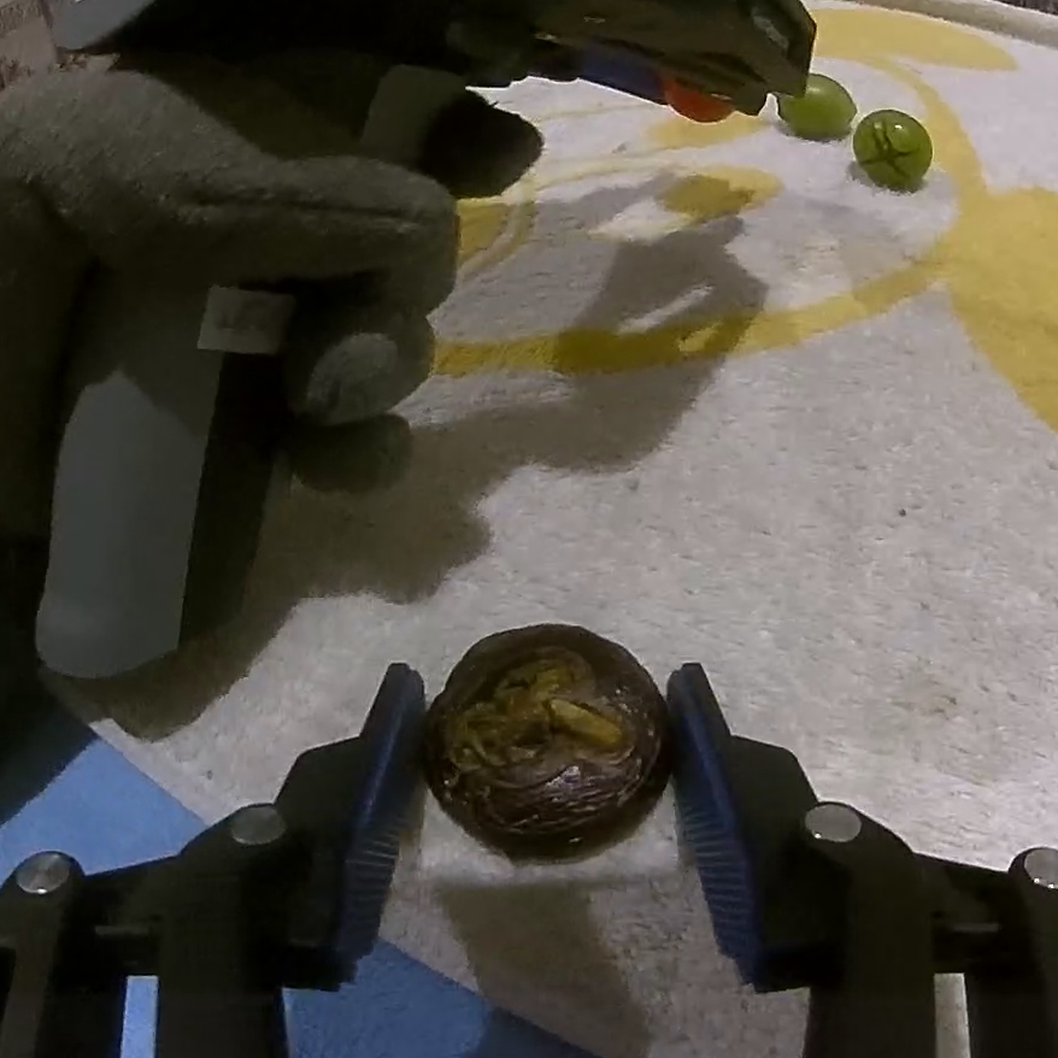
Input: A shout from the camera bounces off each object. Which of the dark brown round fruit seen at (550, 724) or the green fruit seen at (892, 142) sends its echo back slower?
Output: the green fruit
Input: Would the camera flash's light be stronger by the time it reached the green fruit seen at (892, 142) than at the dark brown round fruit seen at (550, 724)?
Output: no
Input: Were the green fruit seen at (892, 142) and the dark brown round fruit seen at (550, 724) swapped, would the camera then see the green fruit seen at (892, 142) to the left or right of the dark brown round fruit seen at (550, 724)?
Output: left
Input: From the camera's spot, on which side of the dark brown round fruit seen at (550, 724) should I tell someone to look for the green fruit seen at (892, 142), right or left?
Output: right
